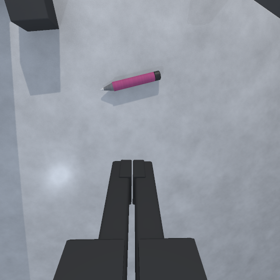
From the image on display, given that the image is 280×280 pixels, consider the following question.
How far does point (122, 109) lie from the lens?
292 millimetres

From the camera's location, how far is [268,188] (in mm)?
399

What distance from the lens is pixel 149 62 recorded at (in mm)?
275

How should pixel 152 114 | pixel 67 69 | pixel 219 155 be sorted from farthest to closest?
pixel 219 155, pixel 152 114, pixel 67 69

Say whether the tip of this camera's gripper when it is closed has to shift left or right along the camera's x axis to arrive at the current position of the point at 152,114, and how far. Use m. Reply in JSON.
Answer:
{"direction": "right", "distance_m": 0.028}

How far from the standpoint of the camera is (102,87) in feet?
0.91

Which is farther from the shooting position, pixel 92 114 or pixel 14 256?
pixel 14 256

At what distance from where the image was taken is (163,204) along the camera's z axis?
1.209 ft

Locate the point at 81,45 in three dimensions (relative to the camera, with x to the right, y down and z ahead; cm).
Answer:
(-8.8, -14.1, 25.3)

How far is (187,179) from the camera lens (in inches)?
14.07

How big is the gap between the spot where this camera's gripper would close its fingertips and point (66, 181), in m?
0.24

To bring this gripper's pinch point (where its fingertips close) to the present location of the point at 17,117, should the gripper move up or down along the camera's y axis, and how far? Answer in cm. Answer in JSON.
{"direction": "up", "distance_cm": 6.0}

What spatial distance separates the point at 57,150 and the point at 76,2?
22.7cm

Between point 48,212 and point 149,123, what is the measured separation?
26.5 centimetres

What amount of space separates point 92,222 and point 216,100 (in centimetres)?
34.8

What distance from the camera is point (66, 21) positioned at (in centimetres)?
24.2

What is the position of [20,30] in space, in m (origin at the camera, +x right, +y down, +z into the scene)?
(-0.167, -0.154, 0.237)

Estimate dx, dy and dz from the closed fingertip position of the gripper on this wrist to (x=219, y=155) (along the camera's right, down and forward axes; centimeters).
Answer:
(17.1, 0.8, 22.7)

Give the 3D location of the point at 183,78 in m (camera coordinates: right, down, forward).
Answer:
(0.075, -0.106, 0.290)

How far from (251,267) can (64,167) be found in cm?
58.5

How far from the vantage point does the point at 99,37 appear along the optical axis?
0.831ft

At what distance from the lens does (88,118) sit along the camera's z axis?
28.8 cm

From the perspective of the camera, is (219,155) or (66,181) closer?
(66,181)

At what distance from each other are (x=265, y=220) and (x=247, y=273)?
0.636ft

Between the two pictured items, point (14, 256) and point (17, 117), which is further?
point (14, 256)

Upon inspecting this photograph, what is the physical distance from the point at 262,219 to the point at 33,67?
1.936 feet

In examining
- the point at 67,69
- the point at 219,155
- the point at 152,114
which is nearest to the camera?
the point at 67,69
